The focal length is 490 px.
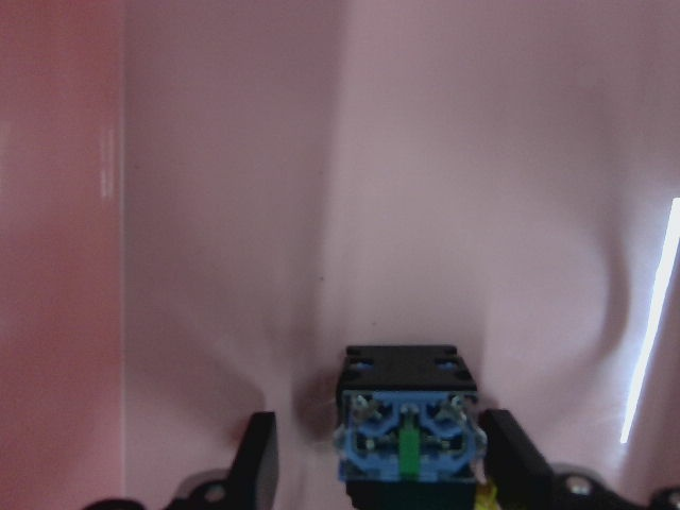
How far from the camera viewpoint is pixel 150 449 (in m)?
0.156

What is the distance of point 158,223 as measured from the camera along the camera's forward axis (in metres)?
0.143

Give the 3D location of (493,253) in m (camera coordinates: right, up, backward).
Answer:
(0.044, 0.001, -0.142)

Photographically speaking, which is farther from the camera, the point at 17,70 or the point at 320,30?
the point at 320,30

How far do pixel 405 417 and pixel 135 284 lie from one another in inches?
3.42

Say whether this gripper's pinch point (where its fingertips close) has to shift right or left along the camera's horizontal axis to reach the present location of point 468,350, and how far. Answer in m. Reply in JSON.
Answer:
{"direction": "right", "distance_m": 0.026}

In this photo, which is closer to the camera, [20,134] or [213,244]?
[20,134]

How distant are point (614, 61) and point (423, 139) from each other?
0.178 ft

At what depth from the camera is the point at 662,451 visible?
15.3cm

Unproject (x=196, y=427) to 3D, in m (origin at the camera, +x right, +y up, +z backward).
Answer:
(-0.046, -0.054, -0.155)

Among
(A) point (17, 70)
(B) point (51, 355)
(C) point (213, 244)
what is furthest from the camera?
(C) point (213, 244)

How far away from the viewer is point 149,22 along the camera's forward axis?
13.0 cm

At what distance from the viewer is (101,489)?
5.83 inches

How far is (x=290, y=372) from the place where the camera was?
0.150 metres

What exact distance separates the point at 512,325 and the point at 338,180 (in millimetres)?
67

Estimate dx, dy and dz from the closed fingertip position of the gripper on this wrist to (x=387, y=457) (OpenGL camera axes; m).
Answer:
(-0.001, 0.007, 0.036)

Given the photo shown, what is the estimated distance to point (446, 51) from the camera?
12.9 cm

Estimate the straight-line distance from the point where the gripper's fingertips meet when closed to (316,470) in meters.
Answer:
0.023

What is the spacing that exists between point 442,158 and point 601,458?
106 mm

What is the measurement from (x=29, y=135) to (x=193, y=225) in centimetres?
4.8

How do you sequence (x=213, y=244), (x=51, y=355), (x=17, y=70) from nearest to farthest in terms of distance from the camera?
(x=17, y=70), (x=51, y=355), (x=213, y=244)

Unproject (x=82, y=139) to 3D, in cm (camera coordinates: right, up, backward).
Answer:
(-6.5, 2.9, -12.3)

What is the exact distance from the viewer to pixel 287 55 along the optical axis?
0.432 feet

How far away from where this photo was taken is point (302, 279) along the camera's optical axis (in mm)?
143

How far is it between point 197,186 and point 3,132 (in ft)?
0.163
